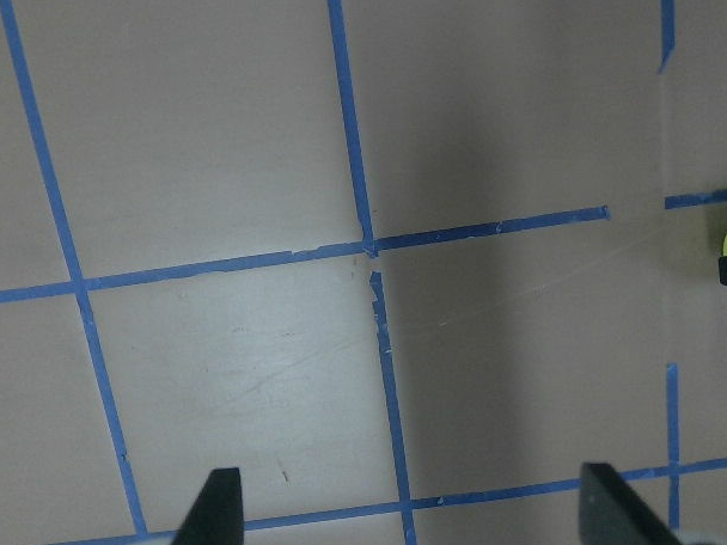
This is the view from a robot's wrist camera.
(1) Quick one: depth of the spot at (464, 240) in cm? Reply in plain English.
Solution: The distance from the camera to the spot at (464, 240) comes out to 44.6 cm.
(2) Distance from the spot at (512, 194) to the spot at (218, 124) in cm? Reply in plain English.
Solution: The spot at (512, 194) lies at a distance from the spot at (218, 124) of about 23.5 cm.
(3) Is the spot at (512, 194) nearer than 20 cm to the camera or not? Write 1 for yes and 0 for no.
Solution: 0
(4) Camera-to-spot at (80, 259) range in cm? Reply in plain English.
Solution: From the viewpoint of this photo, the spot at (80, 259) is 44.8 cm away.
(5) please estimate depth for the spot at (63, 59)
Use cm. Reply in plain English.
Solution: From the lens, the spot at (63, 59) is about 41.5 cm away.
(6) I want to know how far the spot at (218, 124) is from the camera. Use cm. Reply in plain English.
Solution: The camera is separated from the spot at (218, 124) by 42.6 cm.
